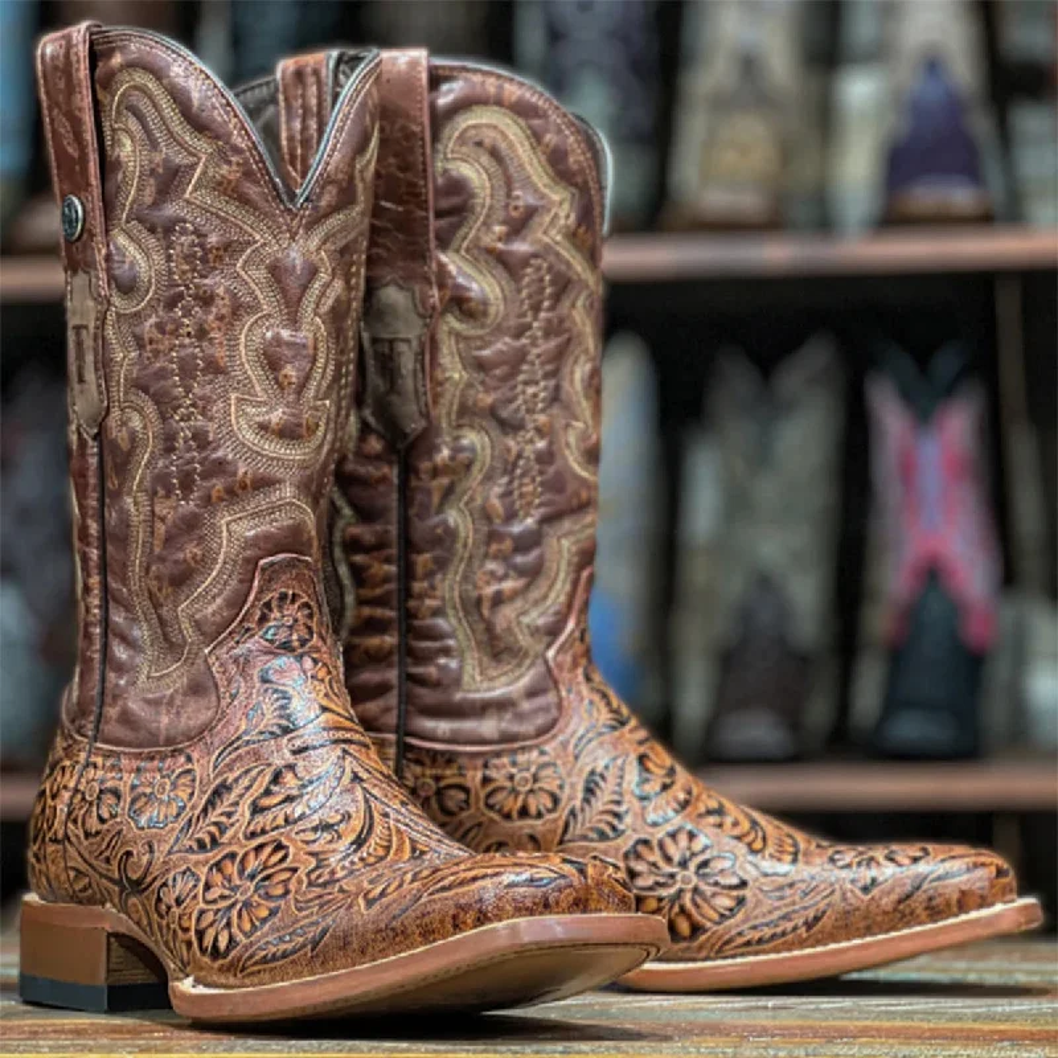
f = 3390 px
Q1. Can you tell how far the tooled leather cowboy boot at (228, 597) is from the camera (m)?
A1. 1.31 m from the camera.

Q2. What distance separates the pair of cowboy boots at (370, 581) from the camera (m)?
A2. Somewhere near 1.43 m.

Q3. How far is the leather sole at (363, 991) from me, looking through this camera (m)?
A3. Close to 1.19 m.

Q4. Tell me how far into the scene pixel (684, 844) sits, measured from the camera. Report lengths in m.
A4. 1.43 m from the camera.

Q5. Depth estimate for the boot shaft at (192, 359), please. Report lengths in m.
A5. Estimated at 1.31 m.

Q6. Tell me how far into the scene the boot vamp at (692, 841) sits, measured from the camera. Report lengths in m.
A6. Roughly 1.43 m from the viewpoint.

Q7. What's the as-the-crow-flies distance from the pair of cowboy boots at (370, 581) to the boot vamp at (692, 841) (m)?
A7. Around 0.17 m.

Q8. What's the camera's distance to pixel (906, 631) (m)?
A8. Depth: 2.06 m.

